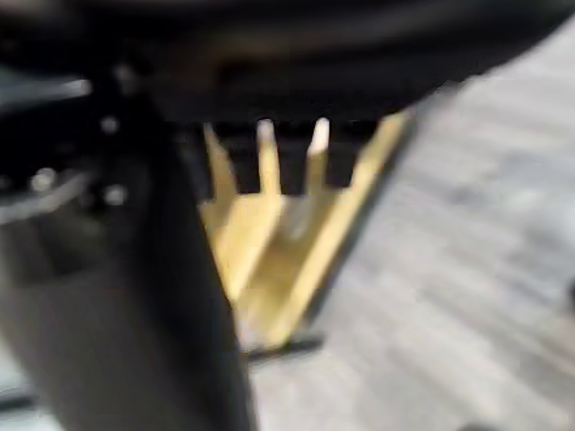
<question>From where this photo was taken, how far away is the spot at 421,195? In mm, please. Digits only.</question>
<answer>747</answer>
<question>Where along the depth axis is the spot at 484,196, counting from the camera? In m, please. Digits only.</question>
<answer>0.680</answer>
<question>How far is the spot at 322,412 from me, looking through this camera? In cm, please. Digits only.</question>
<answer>82.3</answer>
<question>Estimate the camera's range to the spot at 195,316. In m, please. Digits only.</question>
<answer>0.067</answer>
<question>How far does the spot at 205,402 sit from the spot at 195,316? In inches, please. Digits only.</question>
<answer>0.7</answer>
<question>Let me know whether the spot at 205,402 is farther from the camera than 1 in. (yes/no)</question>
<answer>Yes</answer>
